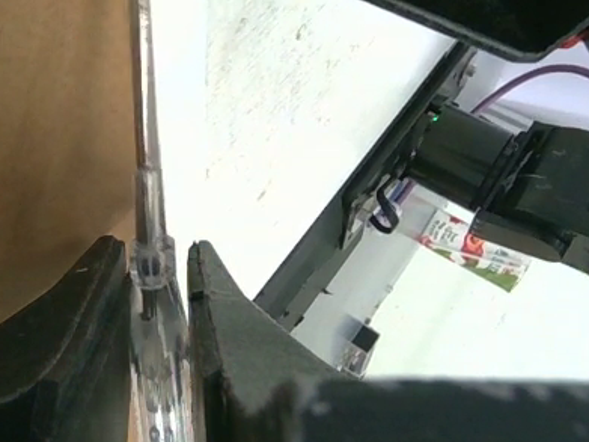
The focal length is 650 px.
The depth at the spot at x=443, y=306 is 2519mm.
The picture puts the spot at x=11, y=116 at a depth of 103mm.
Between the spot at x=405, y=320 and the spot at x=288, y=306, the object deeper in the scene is the spot at x=405, y=320.
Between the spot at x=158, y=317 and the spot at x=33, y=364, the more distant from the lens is the spot at x=158, y=317.
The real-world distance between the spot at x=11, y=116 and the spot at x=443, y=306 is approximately 2504mm.
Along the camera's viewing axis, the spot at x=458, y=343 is 2498mm out.
